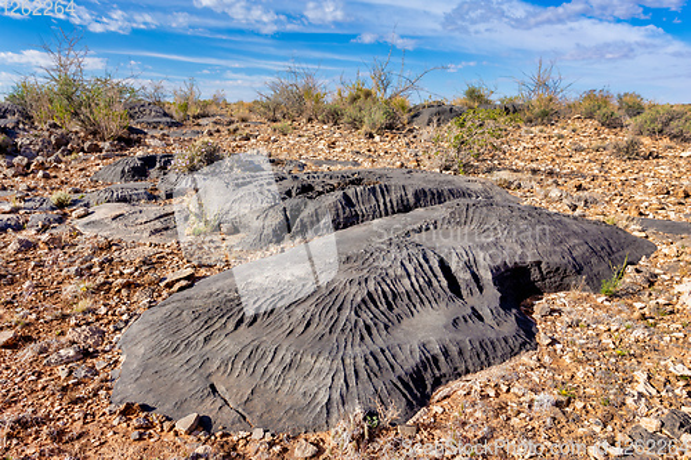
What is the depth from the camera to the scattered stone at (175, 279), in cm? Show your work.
Edge pixels: (160, 285), (194, 269)
Actual span across the line of sight: about 35.7 cm
Span in the image = sqrt((194 - 160)^2 + (285 - 269)^2) = 38 px
Focal length: about 410 px
Depth = focal length * actual span / span in the image = 410 * 35.7 / 38 = 385.2 cm
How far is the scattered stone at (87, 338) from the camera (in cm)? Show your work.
Edge pixels: (68, 330), (103, 339)
Actual span across the line of sight: about 26.3 cm
Span in the image = sqrt((103 - 68)^2 + (339 - 330)^2) = 36 px
Depth = focal length * actual span / span in the image = 410 * 26.3 / 36 = 299.5 cm
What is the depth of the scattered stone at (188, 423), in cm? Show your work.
Edge pixels: (175, 429), (199, 415)
Actual span across the line of sight: about 14.2 cm
Span in the image = sqrt((199 - 175)^2 + (429 - 415)^2) = 28 px
Depth = focal length * actual span / span in the image = 410 * 14.2 / 28 = 207.9 cm
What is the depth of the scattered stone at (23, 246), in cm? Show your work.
Edge pixels: (8, 248), (34, 242)
Actual span across the line of sight: about 30.1 cm
Span in the image = sqrt((34 - 8)^2 + (248 - 242)^2) = 27 px
Depth = focal length * actual span / span in the image = 410 * 30.1 / 27 = 457.1 cm
